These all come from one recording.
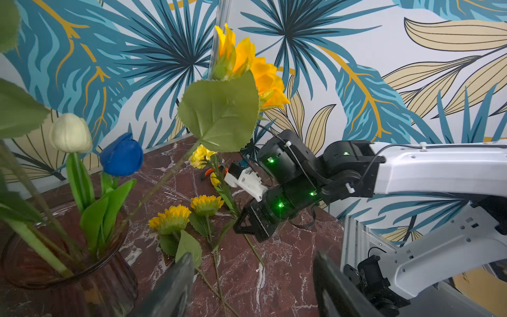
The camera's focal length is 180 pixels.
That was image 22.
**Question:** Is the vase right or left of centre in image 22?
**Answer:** left

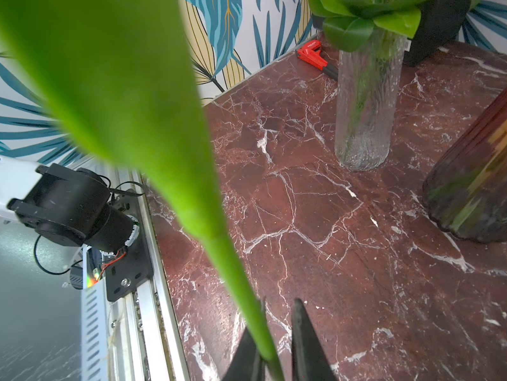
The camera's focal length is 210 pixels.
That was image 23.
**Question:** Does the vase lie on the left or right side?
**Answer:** right

